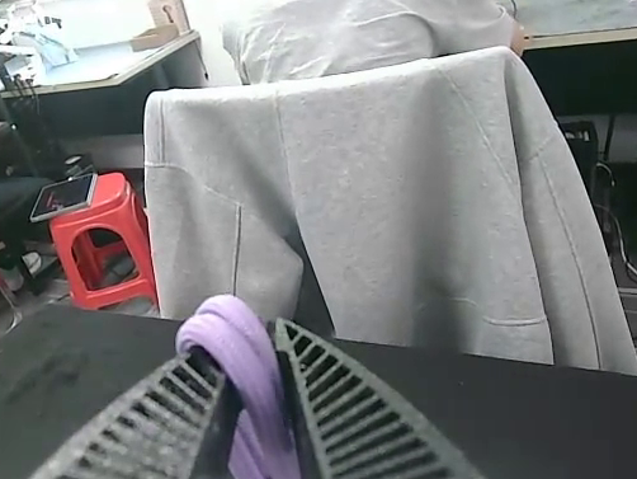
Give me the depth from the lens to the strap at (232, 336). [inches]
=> It's 4.6 in away.
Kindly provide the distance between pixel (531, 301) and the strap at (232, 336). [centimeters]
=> Approximately 61.5 cm.
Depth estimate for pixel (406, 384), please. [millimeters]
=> The depth is 556 mm.
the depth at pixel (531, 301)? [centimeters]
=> 67.1 cm or so.
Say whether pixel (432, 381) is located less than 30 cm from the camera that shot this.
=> no
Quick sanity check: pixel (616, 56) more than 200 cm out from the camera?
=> no
